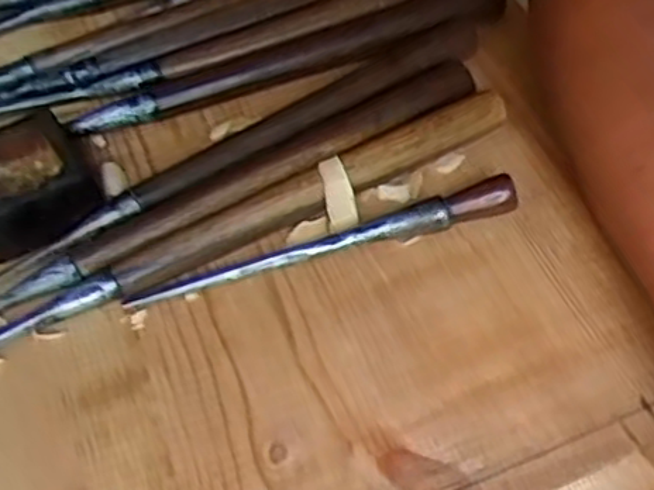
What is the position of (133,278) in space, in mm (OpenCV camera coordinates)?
(-69, 12, 303)

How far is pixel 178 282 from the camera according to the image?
0.309 m

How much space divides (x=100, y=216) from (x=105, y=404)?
0.250 ft

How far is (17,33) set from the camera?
0.414 m

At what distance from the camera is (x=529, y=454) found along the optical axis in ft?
0.853

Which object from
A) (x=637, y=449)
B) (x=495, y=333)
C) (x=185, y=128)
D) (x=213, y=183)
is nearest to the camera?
(x=637, y=449)

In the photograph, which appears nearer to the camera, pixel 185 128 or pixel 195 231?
pixel 195 231

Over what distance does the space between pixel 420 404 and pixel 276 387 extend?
0.048 meters

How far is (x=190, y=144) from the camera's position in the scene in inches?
14.12

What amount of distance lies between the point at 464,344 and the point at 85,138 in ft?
0.606

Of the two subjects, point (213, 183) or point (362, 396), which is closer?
point (362, 396)

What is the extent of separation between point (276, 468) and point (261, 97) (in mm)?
168

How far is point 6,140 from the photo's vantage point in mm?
329

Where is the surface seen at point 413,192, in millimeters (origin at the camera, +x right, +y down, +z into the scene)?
(33, -20, 326)

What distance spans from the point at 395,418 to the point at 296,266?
0.069 metres

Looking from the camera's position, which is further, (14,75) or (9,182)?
(14,75)

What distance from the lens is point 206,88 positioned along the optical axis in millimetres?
361

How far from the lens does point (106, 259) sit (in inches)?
12.17

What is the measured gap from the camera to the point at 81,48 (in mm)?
386

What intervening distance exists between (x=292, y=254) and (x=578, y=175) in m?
0.111

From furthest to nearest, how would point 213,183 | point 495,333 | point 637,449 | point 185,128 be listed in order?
1. point 185,128
2. point 213,183
3. point 495,333
4. point 637,449

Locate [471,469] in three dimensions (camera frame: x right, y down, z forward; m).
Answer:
(0.044, 0.069, 0.260)

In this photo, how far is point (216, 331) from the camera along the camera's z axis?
29.9 centimetres
